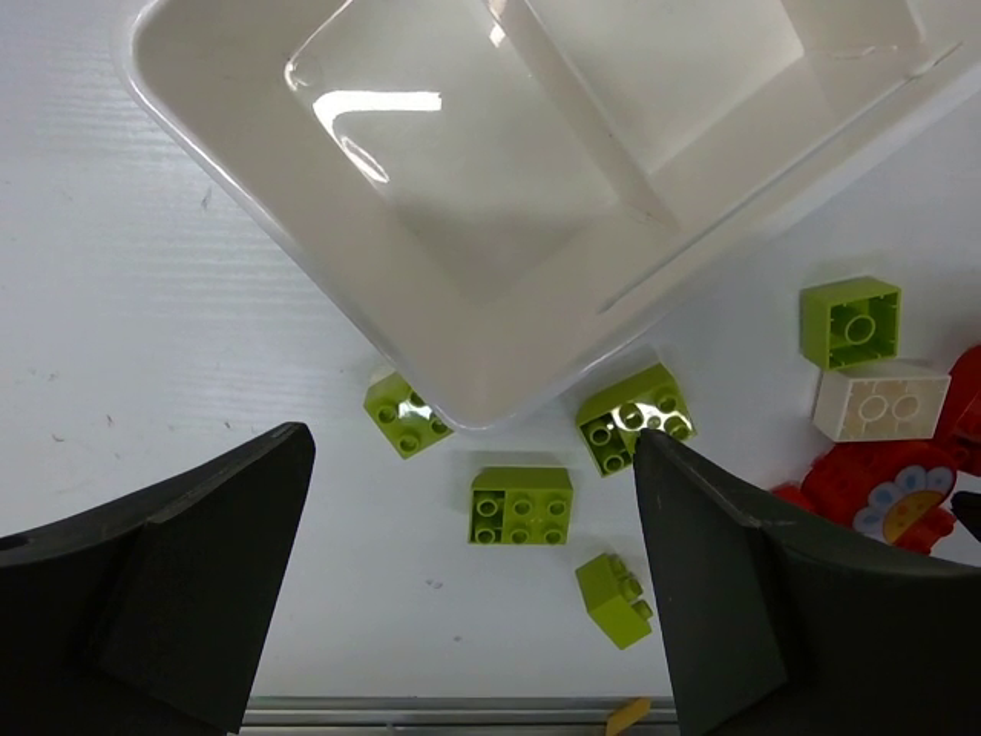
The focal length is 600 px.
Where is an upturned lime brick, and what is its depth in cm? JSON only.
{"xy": [849, 321], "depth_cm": 25.1}
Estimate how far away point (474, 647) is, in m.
0.332
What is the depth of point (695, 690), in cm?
10.3
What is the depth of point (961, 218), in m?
0.259
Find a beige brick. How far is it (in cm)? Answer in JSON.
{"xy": [882, 402], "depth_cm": 26.7}
